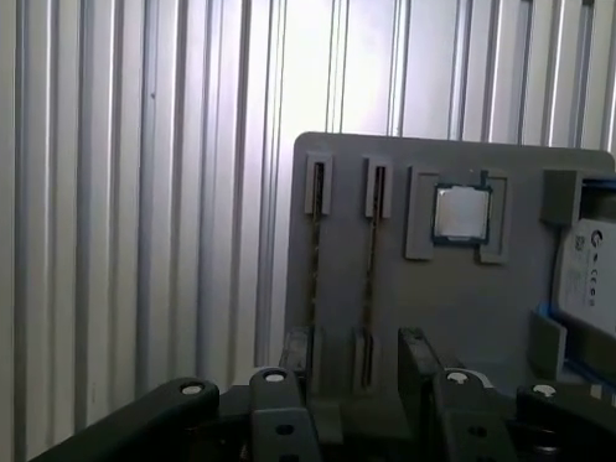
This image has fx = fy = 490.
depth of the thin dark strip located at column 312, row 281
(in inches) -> 12.2 in, roughly.
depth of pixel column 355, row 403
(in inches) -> 12.6 in, roughly.
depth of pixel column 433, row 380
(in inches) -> 4.6 in, roughly.
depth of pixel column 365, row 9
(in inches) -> 11.8 in, roughly.
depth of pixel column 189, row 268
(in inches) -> 12.6 in, roughly.
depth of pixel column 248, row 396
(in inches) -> 4.5 in, roughly.
